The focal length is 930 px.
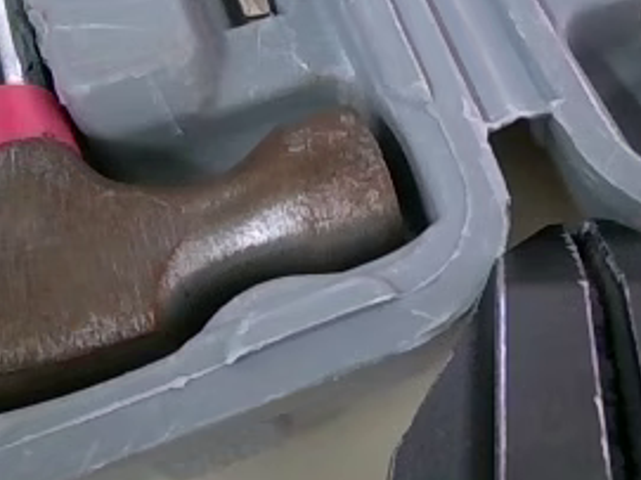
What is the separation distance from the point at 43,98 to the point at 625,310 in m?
0.07

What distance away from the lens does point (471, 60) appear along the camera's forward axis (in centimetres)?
10.3

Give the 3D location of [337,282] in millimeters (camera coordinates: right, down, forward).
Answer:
(2, 4, 90)

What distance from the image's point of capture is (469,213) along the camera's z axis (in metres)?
0.09

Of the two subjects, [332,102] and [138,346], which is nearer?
[138,346]

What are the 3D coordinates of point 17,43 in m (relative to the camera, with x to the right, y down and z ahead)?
(-0.035, -0.023, 0.114)

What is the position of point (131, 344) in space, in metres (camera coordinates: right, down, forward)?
(-0.017, 0.010, 0.093)

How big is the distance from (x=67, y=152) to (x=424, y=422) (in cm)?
5.3

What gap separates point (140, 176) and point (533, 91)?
0.153ft

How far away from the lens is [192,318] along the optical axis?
94 mm

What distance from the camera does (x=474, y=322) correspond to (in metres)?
0.09

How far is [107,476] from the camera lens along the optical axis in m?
0.09

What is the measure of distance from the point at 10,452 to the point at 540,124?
61mm

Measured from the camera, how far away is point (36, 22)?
0.374 ft

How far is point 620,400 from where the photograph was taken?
0.07 metres

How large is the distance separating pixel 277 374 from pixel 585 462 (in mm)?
34

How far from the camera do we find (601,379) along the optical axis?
0.233 ft

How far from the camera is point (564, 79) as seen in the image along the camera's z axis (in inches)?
3.84

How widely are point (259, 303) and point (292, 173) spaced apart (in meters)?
0.02
